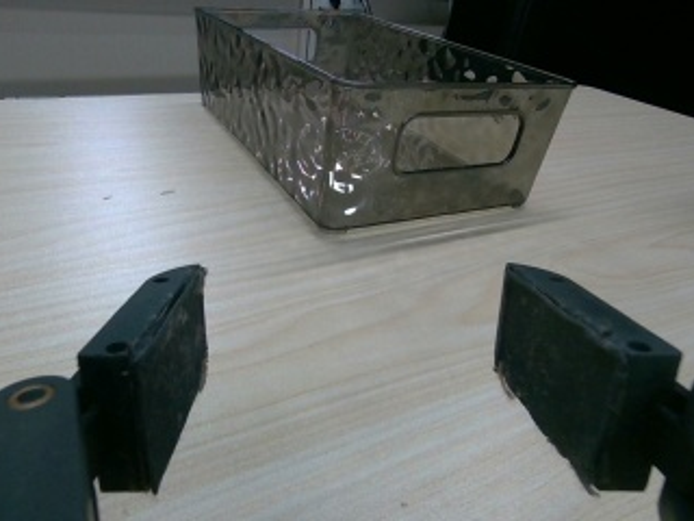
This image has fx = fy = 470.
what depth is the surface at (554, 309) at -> That's 8.2 centimetres.
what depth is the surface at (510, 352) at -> That's 9.6 centimetres.
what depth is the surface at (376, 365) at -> That's 18.1 centimetres.
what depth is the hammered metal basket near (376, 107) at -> That's 21.7 centimetres.
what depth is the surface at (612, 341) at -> That's 7.1 centimetres.
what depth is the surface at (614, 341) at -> That's 7.0 centimetres.
